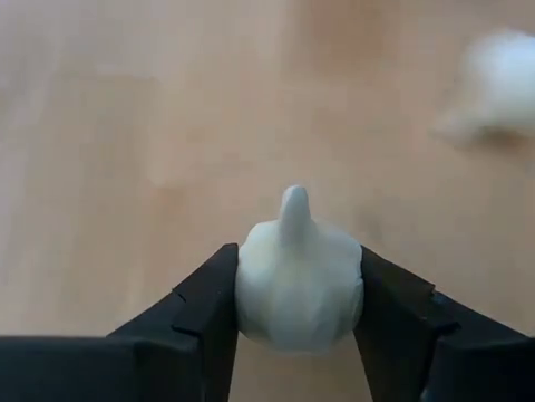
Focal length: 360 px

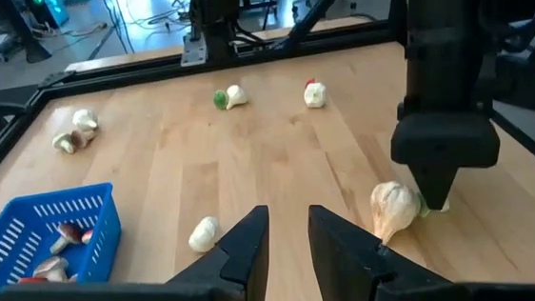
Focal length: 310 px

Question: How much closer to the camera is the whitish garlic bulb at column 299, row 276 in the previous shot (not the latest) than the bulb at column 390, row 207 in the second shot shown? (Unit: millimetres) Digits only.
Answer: 203

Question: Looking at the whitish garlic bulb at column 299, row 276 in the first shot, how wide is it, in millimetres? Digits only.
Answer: 35

